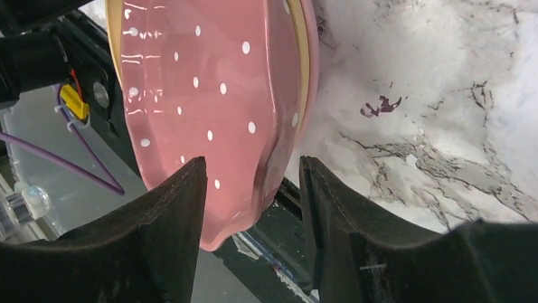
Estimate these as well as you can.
The horizontal offset in the image from the tool tip to the pink plate at (210, 63) is 3.1 cm to the left.
The estimated depth of the pink plate at (210, 63) from the camera is 22.9 cm.
